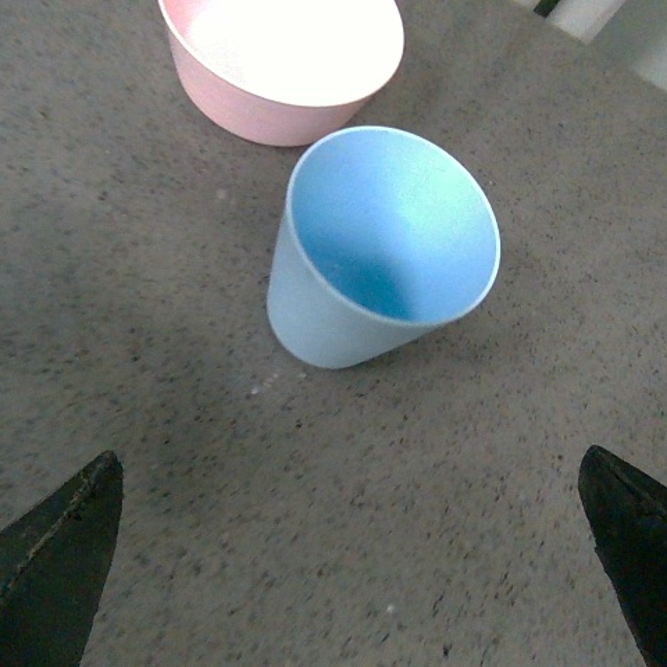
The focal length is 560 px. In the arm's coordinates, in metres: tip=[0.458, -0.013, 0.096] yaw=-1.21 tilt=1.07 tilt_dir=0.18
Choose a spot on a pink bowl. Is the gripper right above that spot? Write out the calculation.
Pink bowl: at (280, 72)
Spot straight below the gripper: (218, 559)
Error right in the picture ≈ 0.007 m
Error up in the picture ≈ 0.248 m
Picture right, in the arm's axes = (cos(yaw), sin(yaw)) = (cos(-1.21), sin(-1.21)) = (0.353, -0.936)
Picture up, in the arm's axes = (-sin(yaw), cos(yaw)) = (0.936, 0.353)
Move = error right · picture right + error up · picture up = 0.007 · (0.353, -0.936) + 0.248 · (0.936, 0.353) = (0.235, 0.081) m
Goal = tip + move = (0.458, -0.013) + (0.235, 0.081) = (0.693, 0.068) m
Length of the move = √(0.235² + 0.081²) = 0.249 m
Lined up (within 0.02 m)? 0.249 ≥ 0.02, so no
